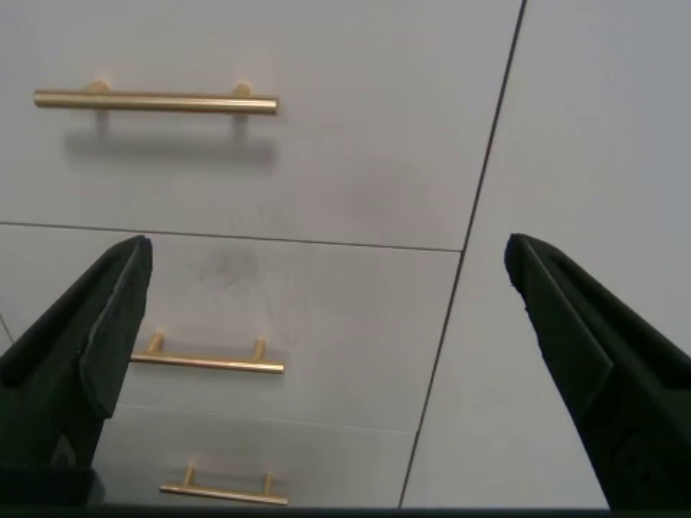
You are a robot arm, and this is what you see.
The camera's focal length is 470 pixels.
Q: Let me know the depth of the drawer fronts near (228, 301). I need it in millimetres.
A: 390 mm.
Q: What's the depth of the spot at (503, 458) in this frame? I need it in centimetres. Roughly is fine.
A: 54 cm.
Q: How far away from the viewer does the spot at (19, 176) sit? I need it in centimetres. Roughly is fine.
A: 31 cm.
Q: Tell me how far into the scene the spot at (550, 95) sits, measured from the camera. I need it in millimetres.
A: 285 mm.
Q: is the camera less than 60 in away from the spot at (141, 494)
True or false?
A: True.
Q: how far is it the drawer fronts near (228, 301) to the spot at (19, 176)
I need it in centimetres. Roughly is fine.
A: 18 cm.
